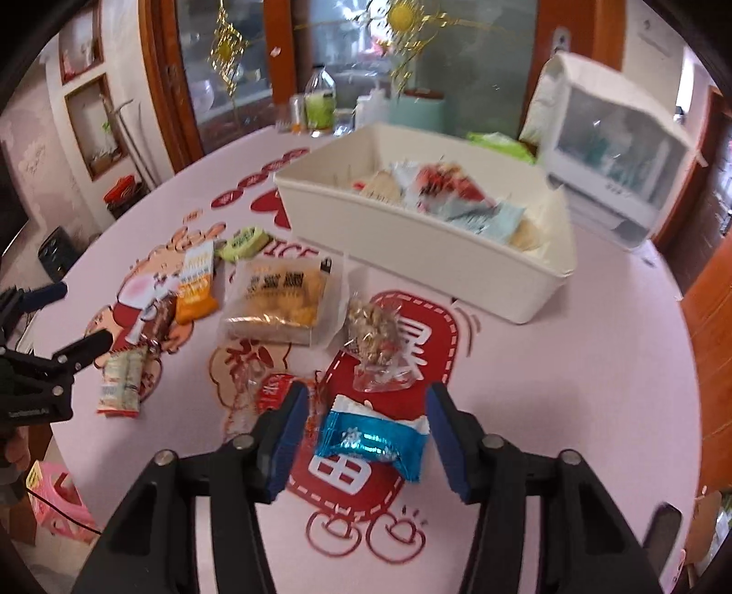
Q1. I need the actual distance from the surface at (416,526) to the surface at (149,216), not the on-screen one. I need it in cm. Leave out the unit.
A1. 62.4

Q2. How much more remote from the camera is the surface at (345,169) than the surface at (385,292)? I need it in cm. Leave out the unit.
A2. 9.7

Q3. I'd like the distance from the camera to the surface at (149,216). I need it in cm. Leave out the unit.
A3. 40.1

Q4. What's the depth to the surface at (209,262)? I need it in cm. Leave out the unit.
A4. 27.9

